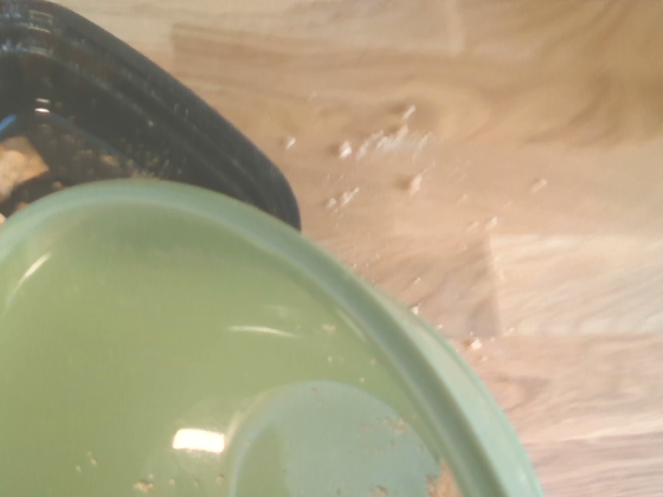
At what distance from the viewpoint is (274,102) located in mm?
337

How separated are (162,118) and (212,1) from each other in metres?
0.092

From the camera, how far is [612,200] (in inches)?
14.94

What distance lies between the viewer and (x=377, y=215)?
33.8 centimetres

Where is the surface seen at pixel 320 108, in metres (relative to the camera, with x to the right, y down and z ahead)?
(-0.005, -0.067, 0.343)

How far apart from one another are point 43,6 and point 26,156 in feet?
0.205

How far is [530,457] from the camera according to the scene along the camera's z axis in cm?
33.1

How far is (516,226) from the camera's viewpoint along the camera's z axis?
1.177 feet

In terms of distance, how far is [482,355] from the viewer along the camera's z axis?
0.336m

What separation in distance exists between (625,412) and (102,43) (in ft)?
0.940

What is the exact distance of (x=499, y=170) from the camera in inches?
14.33

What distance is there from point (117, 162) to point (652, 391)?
0.275m

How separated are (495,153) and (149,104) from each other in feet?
0.585

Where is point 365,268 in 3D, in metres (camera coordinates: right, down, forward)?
(0.016, 0.009, 0.329)

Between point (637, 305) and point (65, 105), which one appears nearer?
point (65, 105)

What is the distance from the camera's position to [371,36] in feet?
1.185

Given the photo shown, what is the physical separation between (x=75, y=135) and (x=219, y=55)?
3.05 inches

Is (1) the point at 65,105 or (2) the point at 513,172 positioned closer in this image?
(1) the point at 65,105

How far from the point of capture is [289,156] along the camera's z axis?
1.091 feet

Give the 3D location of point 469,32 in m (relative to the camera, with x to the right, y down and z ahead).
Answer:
(0.073, -0.115, 0.380)
